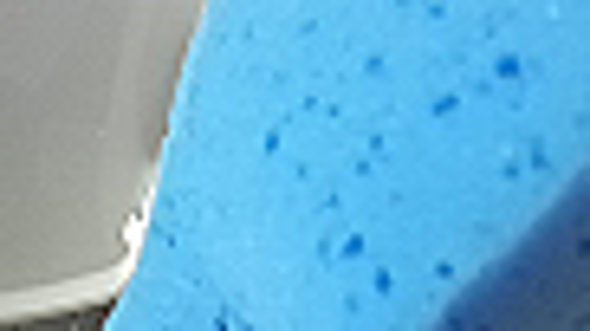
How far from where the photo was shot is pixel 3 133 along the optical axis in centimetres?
32.6

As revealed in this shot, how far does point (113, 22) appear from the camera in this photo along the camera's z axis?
0.327 metres

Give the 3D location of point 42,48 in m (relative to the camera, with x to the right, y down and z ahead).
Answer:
(-0.148, -0.068, 0.317)

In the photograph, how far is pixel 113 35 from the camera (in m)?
0.330

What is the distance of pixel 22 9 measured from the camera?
0.305 m

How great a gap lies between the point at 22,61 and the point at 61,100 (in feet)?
0.104

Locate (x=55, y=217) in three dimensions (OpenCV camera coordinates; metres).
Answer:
(-0.156, 0.034, 0.357)

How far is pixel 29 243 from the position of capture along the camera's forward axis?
35.6 centimetres

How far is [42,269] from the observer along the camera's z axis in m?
0.365

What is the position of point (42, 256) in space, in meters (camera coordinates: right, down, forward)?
(-0.167, 0.060, 0.363)

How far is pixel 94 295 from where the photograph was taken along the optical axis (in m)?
0.374

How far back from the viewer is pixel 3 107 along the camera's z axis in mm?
320

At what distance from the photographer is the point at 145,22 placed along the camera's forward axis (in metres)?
0.335
